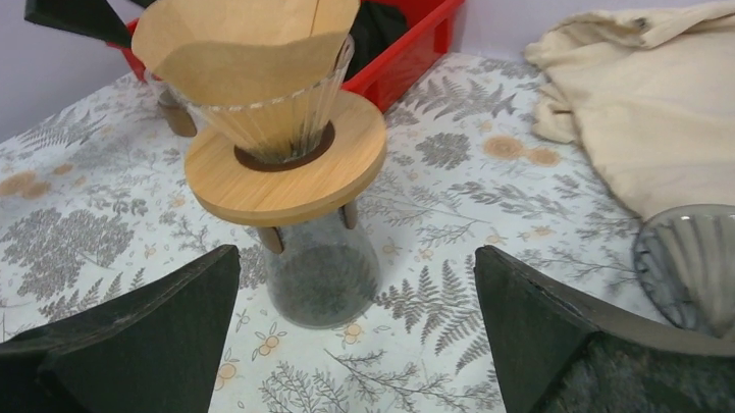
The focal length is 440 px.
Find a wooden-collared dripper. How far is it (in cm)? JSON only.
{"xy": [253, 80], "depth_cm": 18.5}
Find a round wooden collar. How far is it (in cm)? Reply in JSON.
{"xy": [262, 199], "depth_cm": 22.4}
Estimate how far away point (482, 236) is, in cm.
37.3
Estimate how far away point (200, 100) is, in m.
0.195
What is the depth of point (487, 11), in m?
0.592
